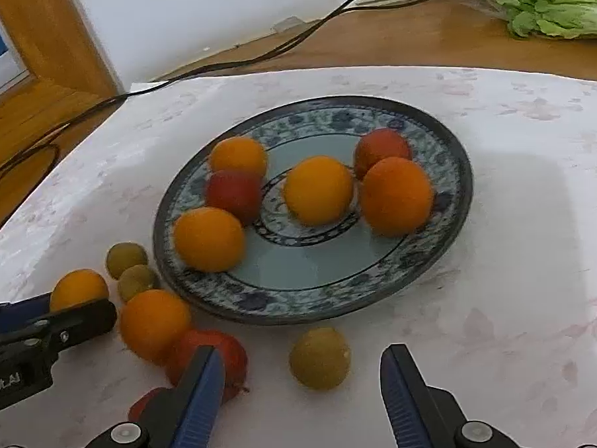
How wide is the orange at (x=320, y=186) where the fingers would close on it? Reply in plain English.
The physical width of the orange at (x=320, y=186) comes out to 1.4 inches.
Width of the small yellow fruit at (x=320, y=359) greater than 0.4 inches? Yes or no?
yes
